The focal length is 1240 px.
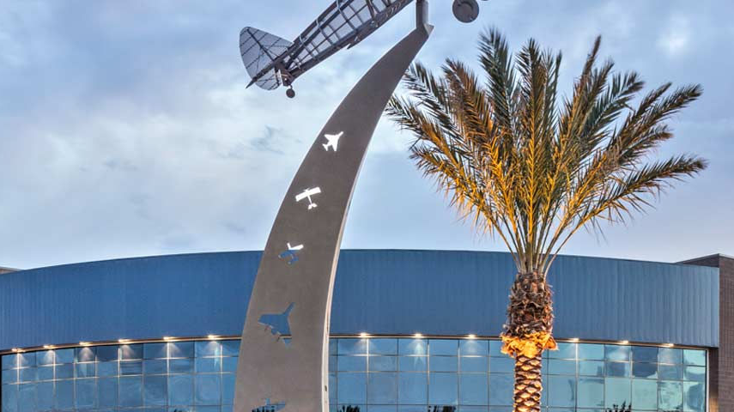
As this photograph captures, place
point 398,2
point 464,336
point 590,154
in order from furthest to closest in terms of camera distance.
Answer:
point 464,336
point 590,154
point 398,2

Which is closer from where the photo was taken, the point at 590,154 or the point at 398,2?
the point at 398,2

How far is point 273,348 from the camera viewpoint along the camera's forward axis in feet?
35.4

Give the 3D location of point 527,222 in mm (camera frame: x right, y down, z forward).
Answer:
(2426, 253, 18669)

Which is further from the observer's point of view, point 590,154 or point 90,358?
point 90,358

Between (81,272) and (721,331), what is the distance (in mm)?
21066

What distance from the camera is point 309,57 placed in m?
12.3

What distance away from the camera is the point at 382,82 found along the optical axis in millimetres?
11156

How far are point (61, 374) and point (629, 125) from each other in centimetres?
2800

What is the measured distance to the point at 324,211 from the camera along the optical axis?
10.9 meters

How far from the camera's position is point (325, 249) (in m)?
10.8

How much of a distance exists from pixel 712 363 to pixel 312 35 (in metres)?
31.1

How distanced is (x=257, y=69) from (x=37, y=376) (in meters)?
32.2

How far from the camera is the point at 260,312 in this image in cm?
1096

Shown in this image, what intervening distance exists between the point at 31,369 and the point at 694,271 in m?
22.7

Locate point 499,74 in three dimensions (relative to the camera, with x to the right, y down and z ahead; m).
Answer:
(1.98, -1.96, 18.59)

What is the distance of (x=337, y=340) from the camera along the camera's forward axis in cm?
3812

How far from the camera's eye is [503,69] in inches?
732

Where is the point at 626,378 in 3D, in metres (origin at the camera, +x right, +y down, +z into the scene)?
(8.24, 5.46, 38.91)

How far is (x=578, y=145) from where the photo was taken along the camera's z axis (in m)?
18.3

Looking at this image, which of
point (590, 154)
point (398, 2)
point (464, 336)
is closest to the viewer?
point (398, 2)

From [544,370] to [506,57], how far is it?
2091 cm

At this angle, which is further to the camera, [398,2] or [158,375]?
[158,375]
